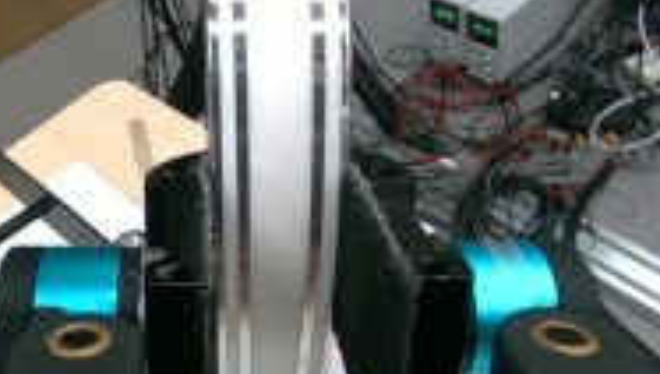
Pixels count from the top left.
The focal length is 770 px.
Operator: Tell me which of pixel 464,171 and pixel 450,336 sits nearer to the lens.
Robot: pixel 450,336
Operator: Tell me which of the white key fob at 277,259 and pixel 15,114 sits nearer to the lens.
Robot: the white key fob at 277,259
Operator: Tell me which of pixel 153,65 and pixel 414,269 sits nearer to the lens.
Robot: pixel 414,269
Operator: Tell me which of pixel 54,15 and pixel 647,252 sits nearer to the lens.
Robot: pixel 647,252
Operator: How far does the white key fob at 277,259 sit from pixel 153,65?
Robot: 1.3 m
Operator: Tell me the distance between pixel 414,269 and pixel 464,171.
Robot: 1.3 m
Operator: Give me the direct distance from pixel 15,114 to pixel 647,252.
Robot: 1.3 m
